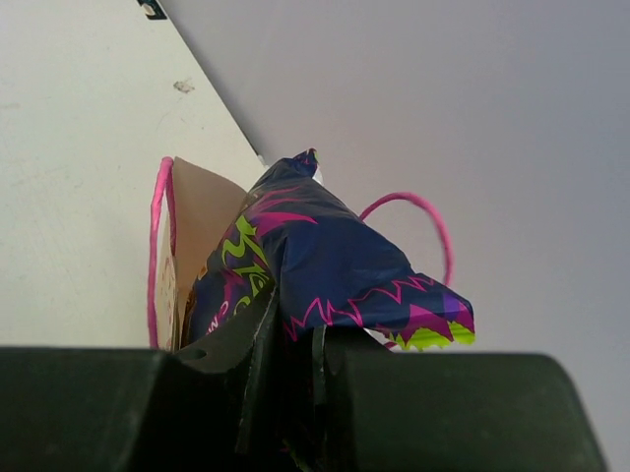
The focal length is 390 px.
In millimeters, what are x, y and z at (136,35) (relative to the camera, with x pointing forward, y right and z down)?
(631, -296, -341)

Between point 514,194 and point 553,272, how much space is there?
0.08m

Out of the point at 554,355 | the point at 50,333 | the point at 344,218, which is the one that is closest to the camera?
the point at 344,218

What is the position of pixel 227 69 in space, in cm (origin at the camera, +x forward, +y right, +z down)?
(62.1, -14.2, -28.0)

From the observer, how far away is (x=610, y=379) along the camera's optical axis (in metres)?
0.34

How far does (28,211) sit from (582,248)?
1.891ft

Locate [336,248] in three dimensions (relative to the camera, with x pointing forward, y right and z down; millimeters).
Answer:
(109, 6, 2)

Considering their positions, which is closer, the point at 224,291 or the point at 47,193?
the point at 224,291

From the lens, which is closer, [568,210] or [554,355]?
[568,210]

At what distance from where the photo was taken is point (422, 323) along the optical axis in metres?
0.09

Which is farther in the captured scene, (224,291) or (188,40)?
(188,40)

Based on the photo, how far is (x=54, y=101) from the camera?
1.705 feet

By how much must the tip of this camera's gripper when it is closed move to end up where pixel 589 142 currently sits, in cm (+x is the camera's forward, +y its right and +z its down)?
(14.5, 21.8, -9.4)

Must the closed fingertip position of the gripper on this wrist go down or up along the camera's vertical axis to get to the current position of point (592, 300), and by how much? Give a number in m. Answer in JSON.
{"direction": "down", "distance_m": 0.035}

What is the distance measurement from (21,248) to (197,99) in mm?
339

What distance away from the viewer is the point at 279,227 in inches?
4.86

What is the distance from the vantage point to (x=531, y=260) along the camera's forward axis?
1.186 feet

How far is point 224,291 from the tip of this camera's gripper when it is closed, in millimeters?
44

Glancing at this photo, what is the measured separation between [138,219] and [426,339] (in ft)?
1.56

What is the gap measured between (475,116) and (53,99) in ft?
1.77

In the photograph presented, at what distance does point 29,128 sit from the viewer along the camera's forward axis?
0.49 meters

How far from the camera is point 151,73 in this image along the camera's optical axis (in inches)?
23.99

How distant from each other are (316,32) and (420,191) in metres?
0.23

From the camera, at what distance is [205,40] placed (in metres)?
0.64

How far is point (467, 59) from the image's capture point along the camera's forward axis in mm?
341

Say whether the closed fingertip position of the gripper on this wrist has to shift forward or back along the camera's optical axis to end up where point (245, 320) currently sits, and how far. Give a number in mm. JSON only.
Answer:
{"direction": "back", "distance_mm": 52}

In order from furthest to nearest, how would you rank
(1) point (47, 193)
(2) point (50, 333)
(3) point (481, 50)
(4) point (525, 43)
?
(1) point (47, 193) > (2) point (50, 333) > (3) point (481, 50) > (4) point (525, 43)
